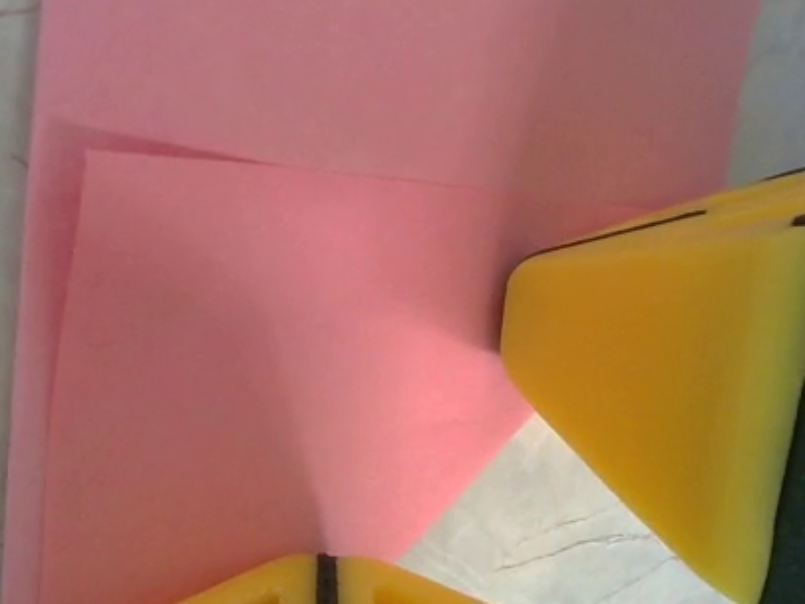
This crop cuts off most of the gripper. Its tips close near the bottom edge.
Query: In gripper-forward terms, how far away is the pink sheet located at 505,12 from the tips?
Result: around 26 millimeters
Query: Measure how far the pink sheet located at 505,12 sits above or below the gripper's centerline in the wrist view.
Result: up: 63 millimeters
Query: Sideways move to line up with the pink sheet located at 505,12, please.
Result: right: 20 millimeters
